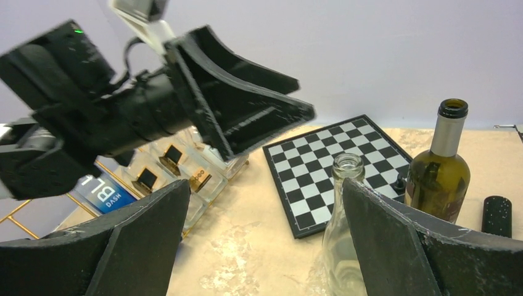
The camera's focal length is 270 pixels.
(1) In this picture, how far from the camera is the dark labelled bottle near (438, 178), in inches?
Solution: 14in.
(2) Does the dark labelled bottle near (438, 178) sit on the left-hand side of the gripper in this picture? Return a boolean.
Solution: False
